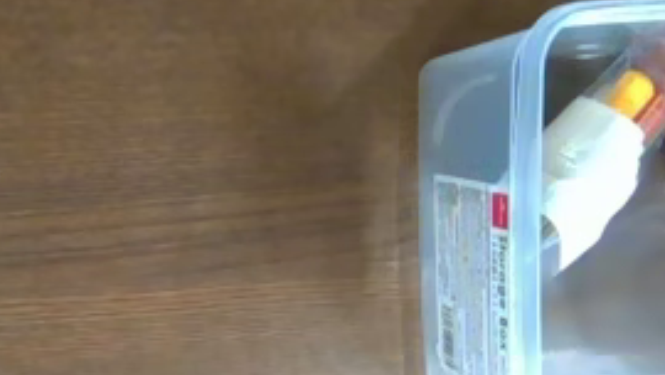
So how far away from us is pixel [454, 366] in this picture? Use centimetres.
32.8 centimetres from the camera.
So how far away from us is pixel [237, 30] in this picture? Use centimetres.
32.7 centimetres from the camera.
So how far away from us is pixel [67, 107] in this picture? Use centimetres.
30.5 centimetres from the camera.
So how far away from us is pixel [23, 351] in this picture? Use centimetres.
30.7 centimetres from the camera.
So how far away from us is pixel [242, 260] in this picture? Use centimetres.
33.6 centimetres from the camera.
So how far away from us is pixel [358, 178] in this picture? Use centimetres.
35.1 centimetres from the camera.
